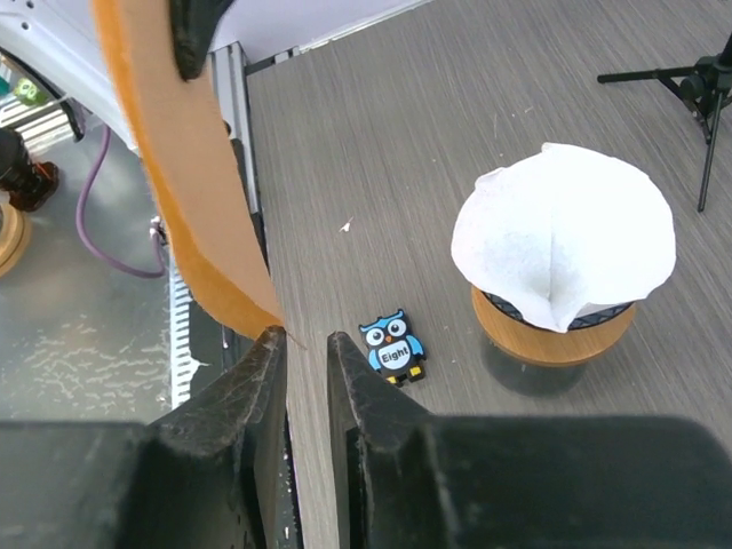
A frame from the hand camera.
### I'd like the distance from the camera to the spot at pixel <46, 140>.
80.5cm or so.

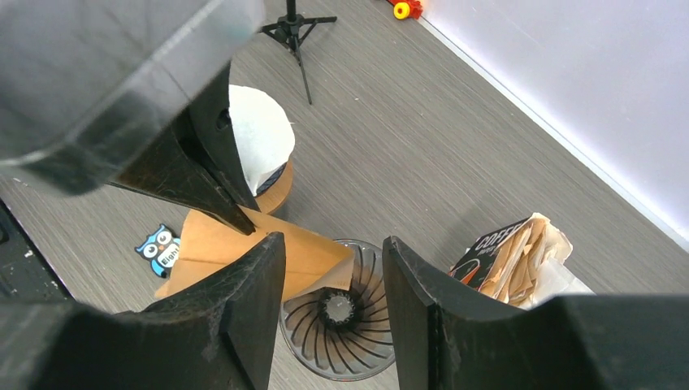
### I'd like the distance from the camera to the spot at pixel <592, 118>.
56.5cm or so.

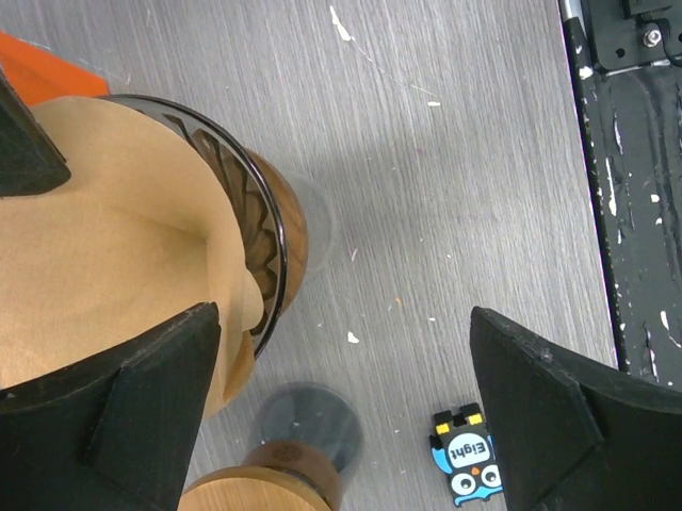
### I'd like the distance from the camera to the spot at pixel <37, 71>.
28.3cm or so.

